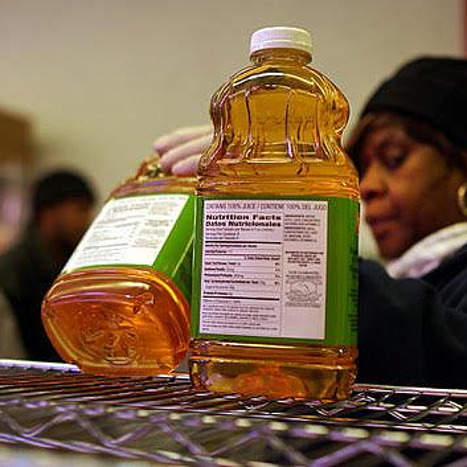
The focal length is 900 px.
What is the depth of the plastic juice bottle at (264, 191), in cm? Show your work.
Opposite edges: (278, 27), (273, 399)
Physical span ≈ 27.8 cm
Apparent span = √((278 − 273)² + (399 − 27)²) = 372 px
Depth = focal length × physical span ÷ apparent span = 900 × 27.8 ÷ 372 = 67.3 cm
